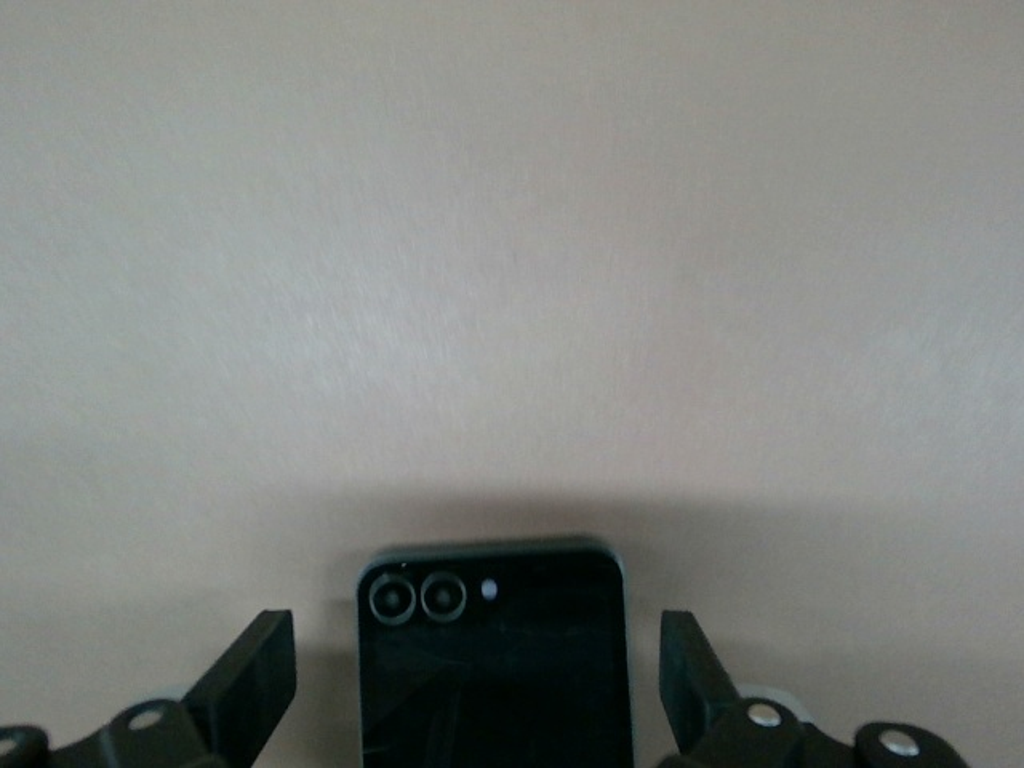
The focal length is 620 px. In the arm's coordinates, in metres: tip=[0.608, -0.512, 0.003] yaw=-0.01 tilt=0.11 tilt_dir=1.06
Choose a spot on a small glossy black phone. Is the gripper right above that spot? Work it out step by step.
Small glossy black phone: pixel (492, 655)
Going straight down, the gripper lands at: (478, 625)
Error right in the picture ≈ 0.004 m
Error up in the picture ≈ -0.006 m
Picture right, in the arm's axes = (cos(yaw), sin(yaw)) = (cos(-0.01), sin(-0.01)) = (1.000, -0.010)
Picture up, in the arm's axes = (-sin(yaw), cos(yaw)) = (0.010, 1.000)
Move = error right × picture right + error up × picture up = 0.004 × (1.000, -0.010) + (-0.006) × (0.010, 1.000) = (0.004, -0.006) m
Goal = tip + move = (0.608, -0.512) + (0.004, -0.006) = (0.612, -0.518) m
Length of the move = √(0.004² + (-0.006)²) = 0.007 m
Lined up (within 0.02 m)? 0.007 < 0.02, so yes
